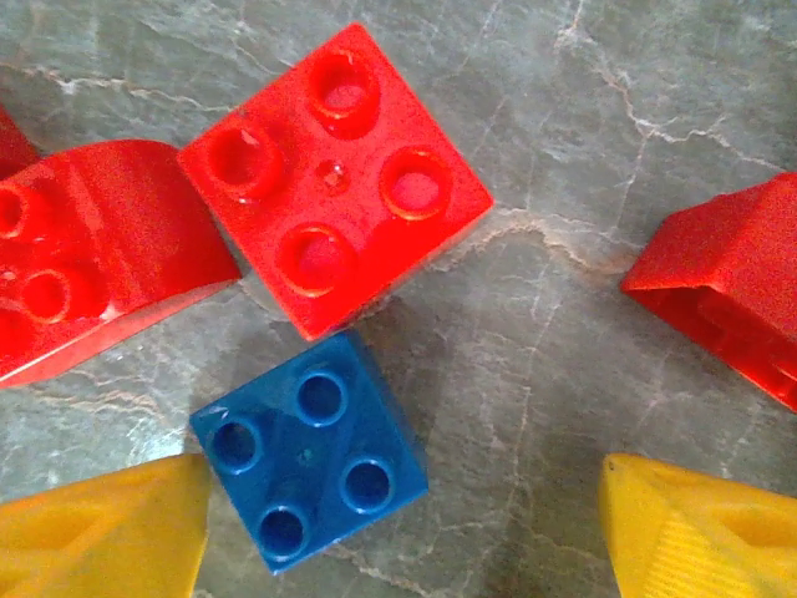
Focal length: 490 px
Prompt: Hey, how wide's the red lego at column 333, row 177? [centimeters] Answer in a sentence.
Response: Edge to edge, the red lego at column 333, row 177 spans 3.0 centimeters.

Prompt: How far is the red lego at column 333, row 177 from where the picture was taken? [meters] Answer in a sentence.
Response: The distance from the camera to the red lego at column 333, row 177 is 0.063 meters.

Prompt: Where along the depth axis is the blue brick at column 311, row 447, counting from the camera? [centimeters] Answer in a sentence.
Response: The camera is separated from the blue brick at column 311, row 447 by 8.5 centimeters.

